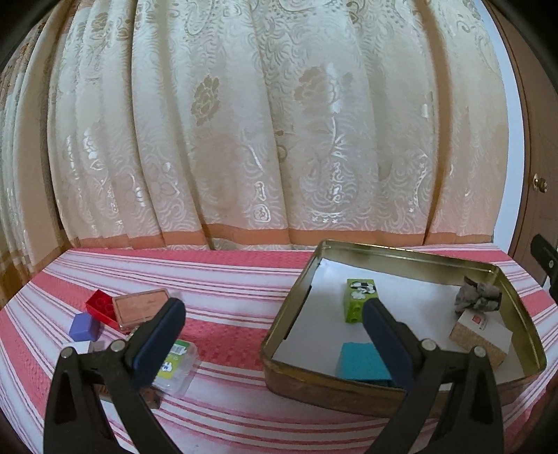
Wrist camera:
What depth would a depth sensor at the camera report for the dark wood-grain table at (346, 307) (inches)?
I don't see the dark wood-grain table anywhere in the frame.

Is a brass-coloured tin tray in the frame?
Yes.

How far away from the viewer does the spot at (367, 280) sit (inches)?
8.6 inches.

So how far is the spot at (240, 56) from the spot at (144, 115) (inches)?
7.0 inches.

